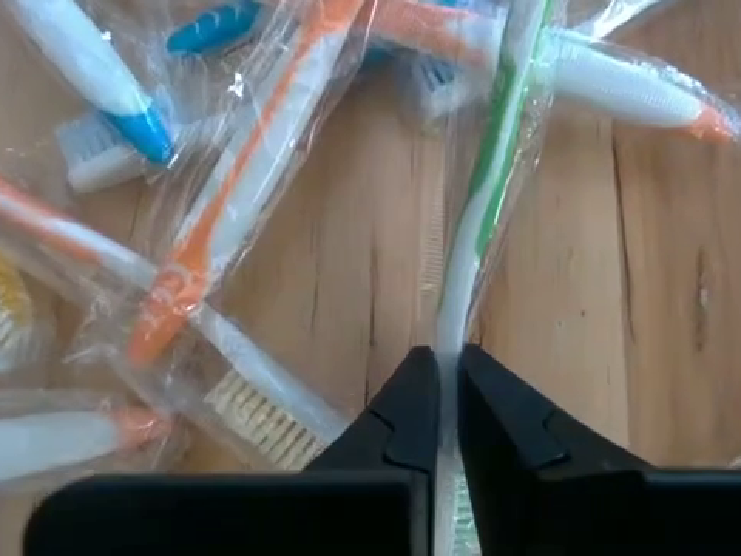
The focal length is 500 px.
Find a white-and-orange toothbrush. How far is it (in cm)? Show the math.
Pixel: (241, 190)
Edges: (216, 165), (275, 195)
Apparent size = sqrt((275 - 216)^2 + (195 - 165)^2) = 66 px
True size: about 1.4 cm
Depth = focal length * true size / apparent size = 500 * 1.4 / 66 = 10.6 cm
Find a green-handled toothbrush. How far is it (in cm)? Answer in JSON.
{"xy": [474, 223], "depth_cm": 11.4}
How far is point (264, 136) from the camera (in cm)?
10.6
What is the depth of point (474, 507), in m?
0.08
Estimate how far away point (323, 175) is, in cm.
12.8
